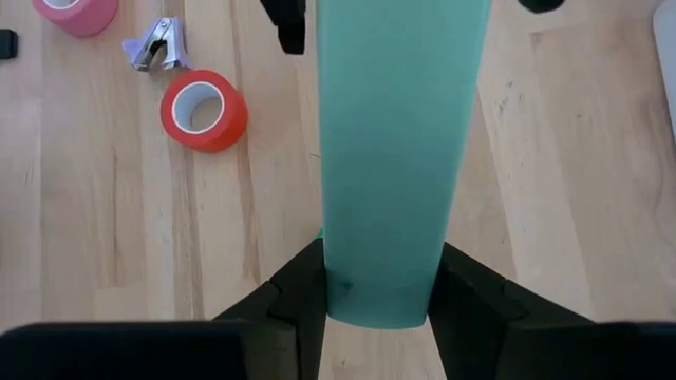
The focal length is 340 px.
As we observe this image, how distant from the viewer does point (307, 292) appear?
70 mm

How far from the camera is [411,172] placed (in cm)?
6.8

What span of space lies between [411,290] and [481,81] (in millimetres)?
232

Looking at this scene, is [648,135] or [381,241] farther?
[648,135]

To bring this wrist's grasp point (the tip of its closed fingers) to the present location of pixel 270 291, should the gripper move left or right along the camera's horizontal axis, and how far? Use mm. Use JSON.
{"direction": "left", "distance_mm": 24}

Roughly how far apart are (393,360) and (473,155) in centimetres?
16.1

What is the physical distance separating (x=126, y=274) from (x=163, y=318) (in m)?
0.047

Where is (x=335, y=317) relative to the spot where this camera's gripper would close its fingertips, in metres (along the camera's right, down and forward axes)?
(-0.012, 0.015, -0.018)

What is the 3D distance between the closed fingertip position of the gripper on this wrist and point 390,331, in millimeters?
161

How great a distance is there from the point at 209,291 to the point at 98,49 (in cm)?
24.2

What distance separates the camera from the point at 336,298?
0.087 meters

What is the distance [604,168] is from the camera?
0.807 ft

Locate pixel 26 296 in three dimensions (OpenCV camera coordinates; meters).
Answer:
(-0.257, 0.085, 0.280)

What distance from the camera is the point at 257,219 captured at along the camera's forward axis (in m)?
0.269

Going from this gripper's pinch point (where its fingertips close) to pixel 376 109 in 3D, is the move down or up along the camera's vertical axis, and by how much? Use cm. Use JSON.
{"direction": "up", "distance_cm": 3.4}

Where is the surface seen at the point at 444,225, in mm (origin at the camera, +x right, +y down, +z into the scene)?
(23, 7, 74)

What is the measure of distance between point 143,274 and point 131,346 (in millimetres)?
276

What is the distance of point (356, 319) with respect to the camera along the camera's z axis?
0.091 meters

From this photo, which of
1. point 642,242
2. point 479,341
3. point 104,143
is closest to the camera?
point 479,341

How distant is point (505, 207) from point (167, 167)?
268 millimetres

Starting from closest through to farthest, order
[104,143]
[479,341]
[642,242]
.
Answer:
[479,341] < [642,242] < [104,143]

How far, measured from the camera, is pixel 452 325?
3.14 inches

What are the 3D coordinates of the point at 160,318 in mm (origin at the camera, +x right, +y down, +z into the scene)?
(-139, 98, 265)

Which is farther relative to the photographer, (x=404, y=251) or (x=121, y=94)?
(x=121, y=94)

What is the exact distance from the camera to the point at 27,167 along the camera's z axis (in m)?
0.298

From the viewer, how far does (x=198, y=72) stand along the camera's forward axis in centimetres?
26.4
